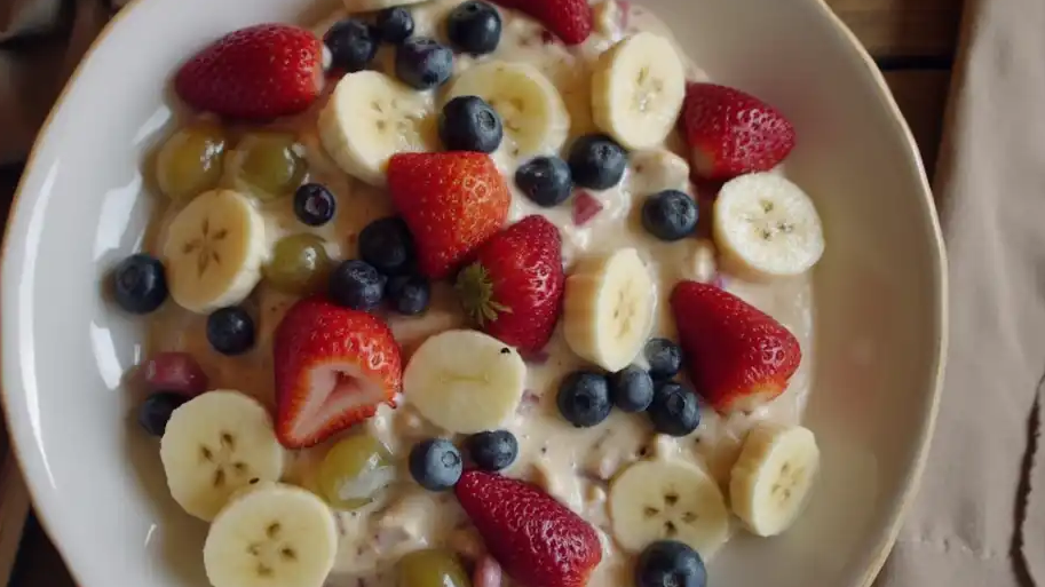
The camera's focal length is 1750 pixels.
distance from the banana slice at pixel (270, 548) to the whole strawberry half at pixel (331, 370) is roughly 48 mm
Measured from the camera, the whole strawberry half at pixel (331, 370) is 437 mm away.
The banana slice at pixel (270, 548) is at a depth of 440 mm.
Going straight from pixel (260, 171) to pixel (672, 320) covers 117 mm.
